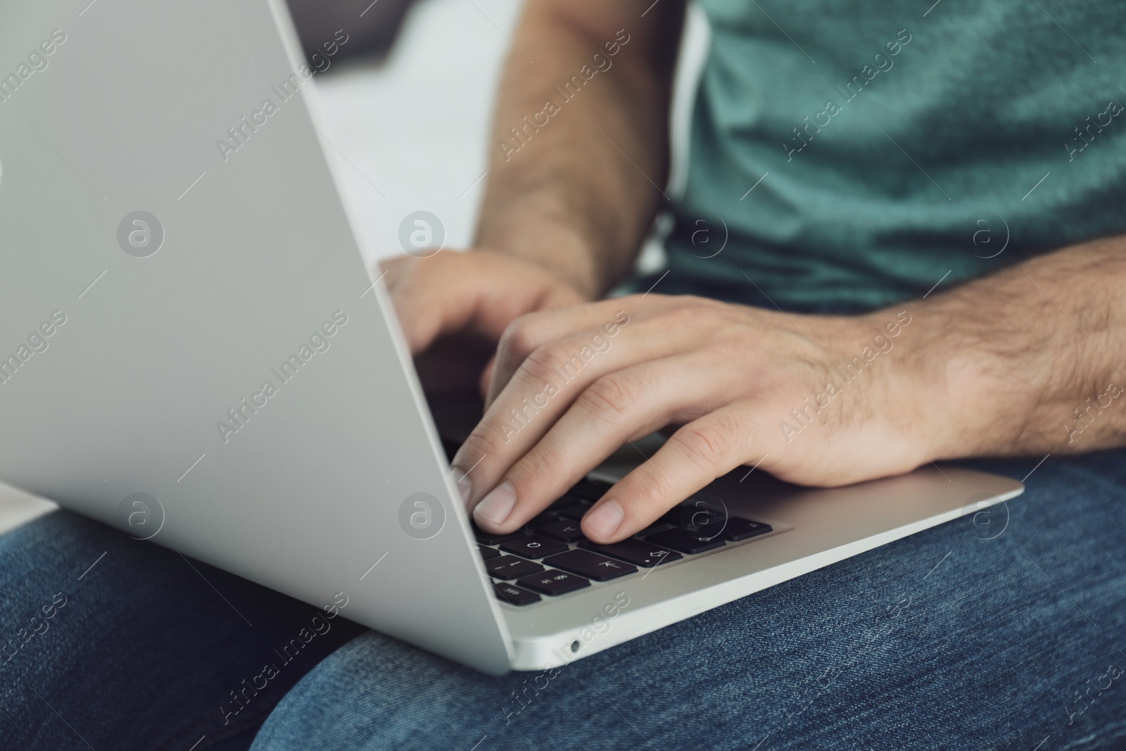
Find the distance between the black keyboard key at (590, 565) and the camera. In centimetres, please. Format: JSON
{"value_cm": 37.4}
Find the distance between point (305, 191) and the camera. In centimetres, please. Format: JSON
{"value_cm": 27.9}
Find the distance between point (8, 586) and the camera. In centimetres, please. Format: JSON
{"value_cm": 45.1}
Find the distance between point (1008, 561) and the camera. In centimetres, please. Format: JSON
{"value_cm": 43.6}
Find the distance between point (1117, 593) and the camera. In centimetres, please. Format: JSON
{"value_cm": 44.8}
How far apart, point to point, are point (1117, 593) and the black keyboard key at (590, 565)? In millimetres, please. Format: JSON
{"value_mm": 208}
